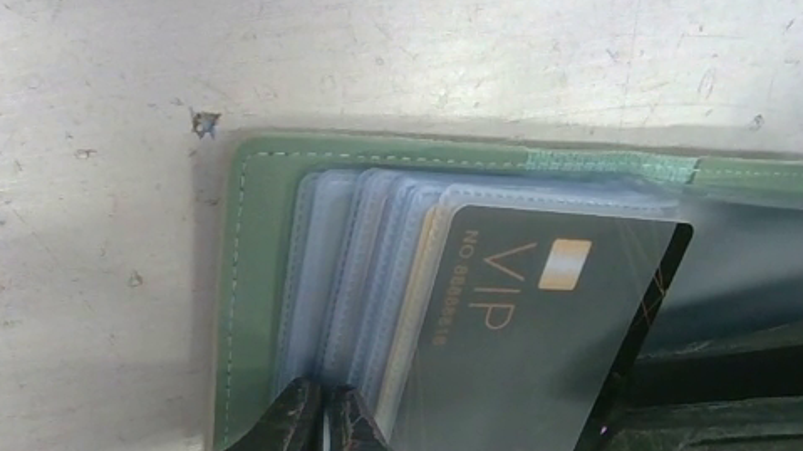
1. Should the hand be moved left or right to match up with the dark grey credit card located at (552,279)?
right
